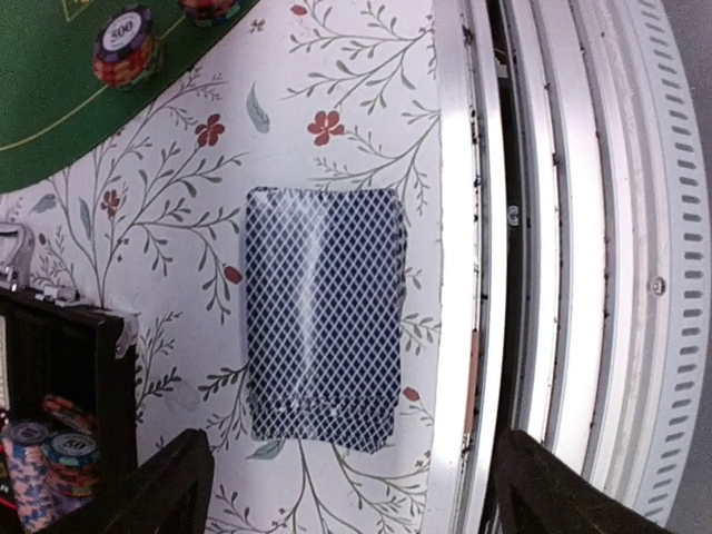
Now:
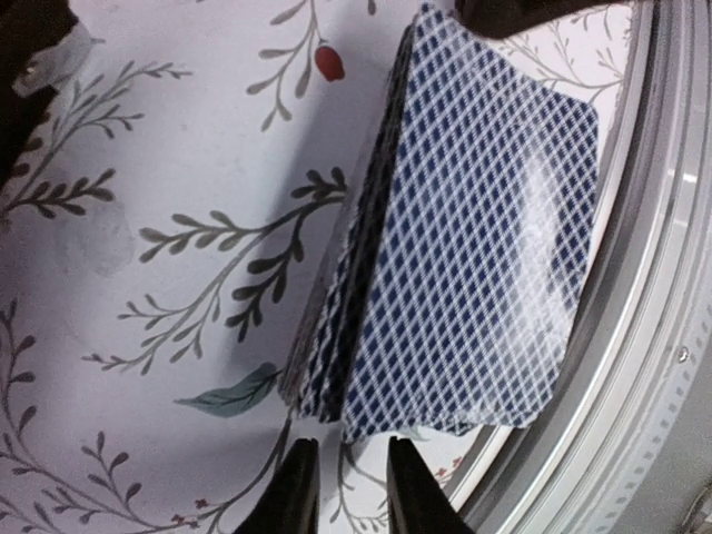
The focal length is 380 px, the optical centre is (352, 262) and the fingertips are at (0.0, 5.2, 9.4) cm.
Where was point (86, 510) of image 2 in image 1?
[229, 531]
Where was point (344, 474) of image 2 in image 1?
[350, 477]
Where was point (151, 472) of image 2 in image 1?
[251, 498]
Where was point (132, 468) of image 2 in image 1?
[242, 499]
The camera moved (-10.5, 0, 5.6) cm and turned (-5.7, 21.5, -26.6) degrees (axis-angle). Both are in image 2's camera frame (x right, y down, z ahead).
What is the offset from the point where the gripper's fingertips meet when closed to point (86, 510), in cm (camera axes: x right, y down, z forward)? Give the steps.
In image 1: (229, 531)
Lens distortion: too large to triangulate
Depth ≈ 8.2 cm
Right of the camera ≈ -8.5 cm
Down from the camera ≈ 7.9 cm
From the fingertips = (right, down, depth) - fingertips = (-8.5, 7.9, 8.2) - (0.0, 5.2, 9.4) = (-8.5, 2.7, -1.2) cm
Between the fingers? no
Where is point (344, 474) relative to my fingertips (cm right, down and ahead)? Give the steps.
In image 1: (350, 477)
Lens distortion: large, but it has little effect on this depth
Without the rotation = (350, 477) rotated by (5.7, -21.5, 26.6) degrees = (110, 394)
Parallax in x = 110 - 344 = -234 px
Pixels from centre = 110 - 352 = -242 px
Depth = (focal length × move right - pixels from centre × move ahead) / parallax = (380 × (-10.5) - (-242) × 5.6) / (-234) = (-3990 - (-1355.2)) / (-234) = -2634.8 / (-234) = 11.3 cm
Right of the camera ≈ -0.3 cm
Down from the camera ≈ 7.1 cm
From the fingertips = (right, down, depth) - fingertips = (-0.3, 7.1, 11.3) - (0.0, 5.2, 9.4) = (-0.3, 1.9, 1.9) cm
Between the fingers? no
